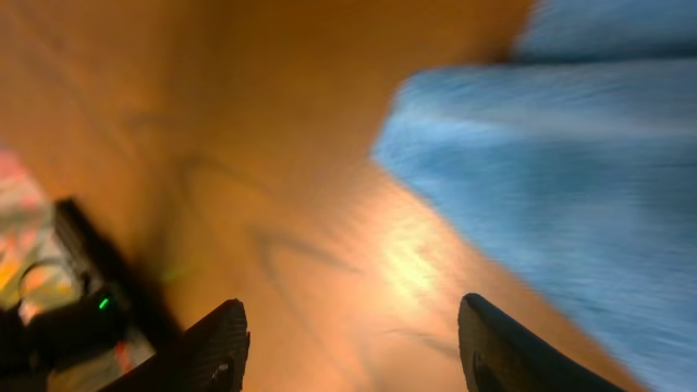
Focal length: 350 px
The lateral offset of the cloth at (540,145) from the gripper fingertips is 3.2 inches to the right.
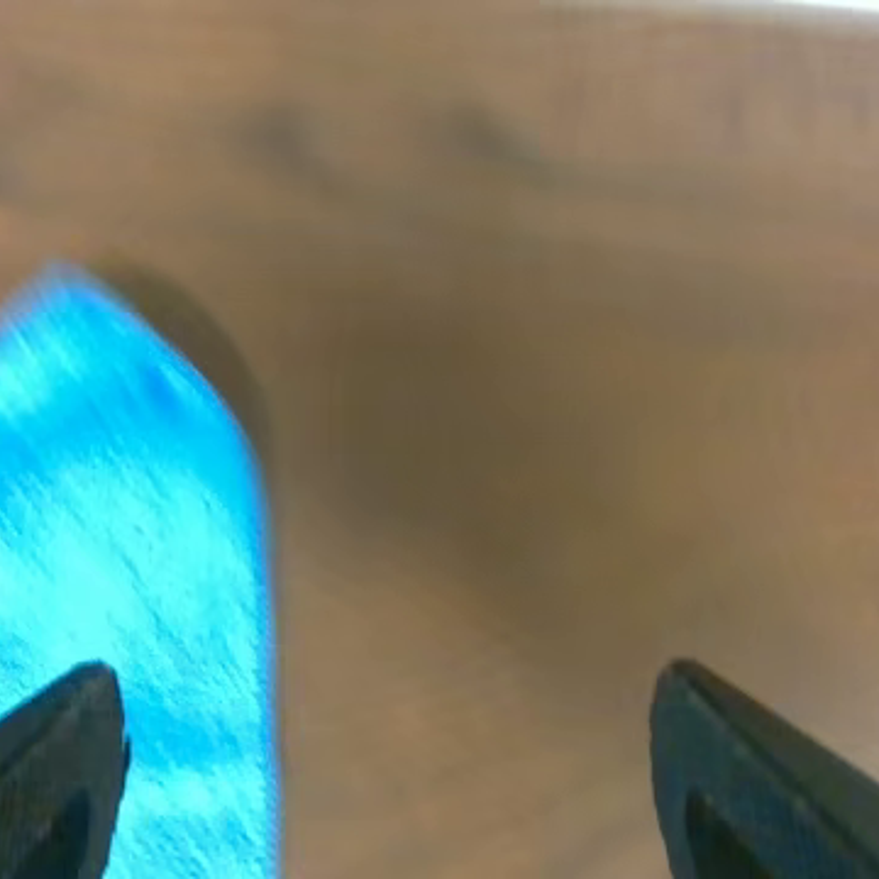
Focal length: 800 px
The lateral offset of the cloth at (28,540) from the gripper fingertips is 3.8 inches to the left.
